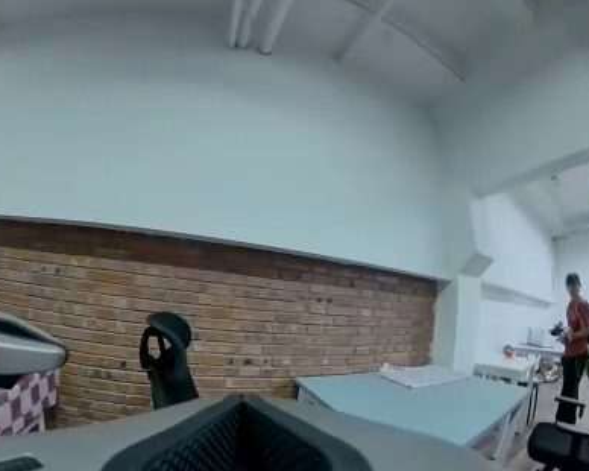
**If I'm looking through this camera, how far away is the spot at pixel (52,269)?**
Approx. 70.1 cm

**i need the depth for the spot at pixel (97,97)**
Approx. 87.1 cm

**Determine whether the spot at pixel (431,219) is positioned farther from the camera than the spot at pixel (304,369). Reply YES or NO.**
YES

**Tell me whether the spot at pixel (220,134) is closer to the camera than the spot at pixel (99,363). Reply YES or NO.**
NO

**Give me the range from the camera to the spot at pixel (211,240).**
Approx. 99.1 cm

**How far do you reckon the spot at pixel (220,134) is from the spot at pixel (304,369)?**
Approx. 130.8 cm

